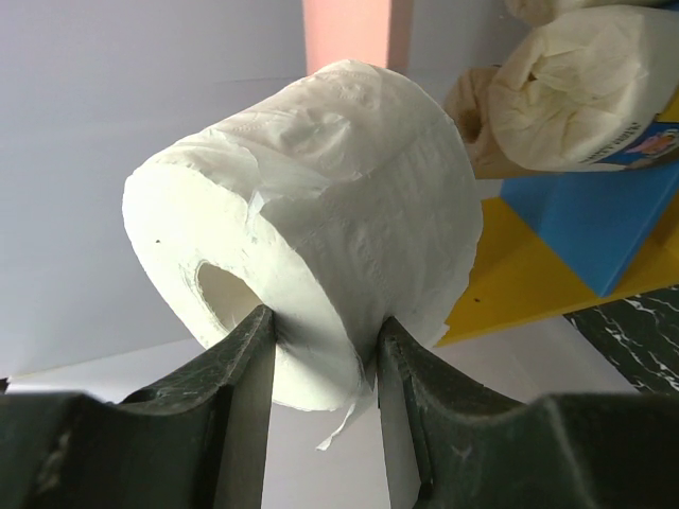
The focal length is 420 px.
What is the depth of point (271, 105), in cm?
13.5
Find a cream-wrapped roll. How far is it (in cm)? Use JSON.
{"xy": [324, 206], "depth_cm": 10.8}
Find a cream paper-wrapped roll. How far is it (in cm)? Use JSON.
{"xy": [538, 16], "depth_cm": 29.8}
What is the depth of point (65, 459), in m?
0.04
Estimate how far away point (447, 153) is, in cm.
14.9
